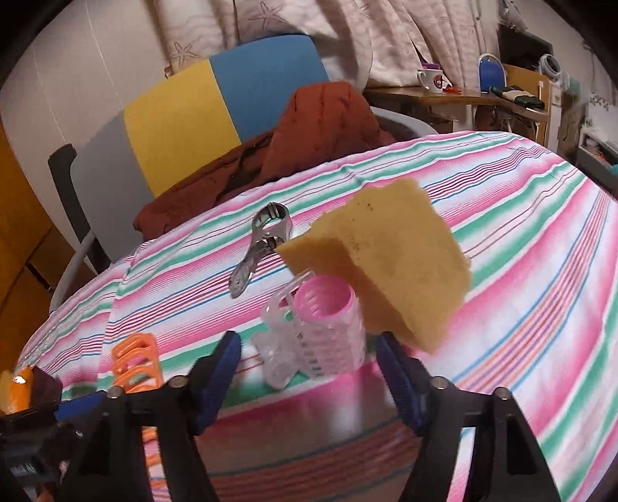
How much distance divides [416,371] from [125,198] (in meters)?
1.010

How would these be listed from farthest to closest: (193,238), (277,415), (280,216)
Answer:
(193,238), (280,216), (277,415)

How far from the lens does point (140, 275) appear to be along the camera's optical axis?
0.267m

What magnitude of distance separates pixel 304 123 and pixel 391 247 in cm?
30.6

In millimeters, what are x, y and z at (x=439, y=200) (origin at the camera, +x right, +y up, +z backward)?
(142, 75, -220)

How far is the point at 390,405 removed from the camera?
0.371 ft

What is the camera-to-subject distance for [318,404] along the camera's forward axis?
12.5 cm

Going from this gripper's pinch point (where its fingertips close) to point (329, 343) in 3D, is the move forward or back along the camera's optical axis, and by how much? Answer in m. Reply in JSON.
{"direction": "back", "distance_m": 0.025}

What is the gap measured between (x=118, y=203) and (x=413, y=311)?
40.19 inches

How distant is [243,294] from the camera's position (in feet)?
0.656

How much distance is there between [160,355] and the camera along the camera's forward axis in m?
0.173

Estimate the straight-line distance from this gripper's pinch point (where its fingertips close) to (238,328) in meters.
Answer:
0.073

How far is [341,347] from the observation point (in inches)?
4.16

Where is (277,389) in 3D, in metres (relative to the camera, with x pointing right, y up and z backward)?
(-0.019, -0.075, -0.137)

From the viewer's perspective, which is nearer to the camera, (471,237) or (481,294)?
(481,294)

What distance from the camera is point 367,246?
10.6 centimetres

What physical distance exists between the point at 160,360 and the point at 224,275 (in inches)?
4.06

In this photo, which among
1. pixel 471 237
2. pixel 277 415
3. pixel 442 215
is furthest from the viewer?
pixel 442 215

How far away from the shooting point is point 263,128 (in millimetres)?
694

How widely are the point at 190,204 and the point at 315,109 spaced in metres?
0.525

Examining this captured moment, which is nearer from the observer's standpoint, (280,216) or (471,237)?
(471,237)

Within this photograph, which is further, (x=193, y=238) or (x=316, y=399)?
(x=193, y=238)

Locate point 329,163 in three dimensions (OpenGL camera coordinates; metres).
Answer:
(0.033, 0.162, -0.332)

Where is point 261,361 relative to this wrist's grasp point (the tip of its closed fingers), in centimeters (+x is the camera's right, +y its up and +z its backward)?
(-3.3, -2.6, -2.4)

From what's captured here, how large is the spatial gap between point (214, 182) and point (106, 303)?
53.1 cm

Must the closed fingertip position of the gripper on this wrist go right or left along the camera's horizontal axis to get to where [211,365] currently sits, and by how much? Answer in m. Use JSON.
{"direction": "left", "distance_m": 0.039}

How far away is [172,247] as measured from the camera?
0.287m
